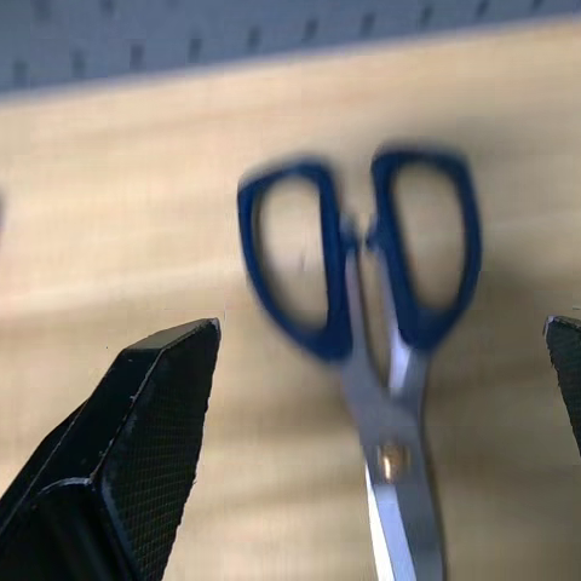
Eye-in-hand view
(1) Rejecting the object shown lower in the frame, which of the steel scissors or the blue handle would be chosen?
Solution: the blue handle
(2) Which way should the wrist camera pan, right or left, to bring the steel scissors to the middle of the image?
Solution: right
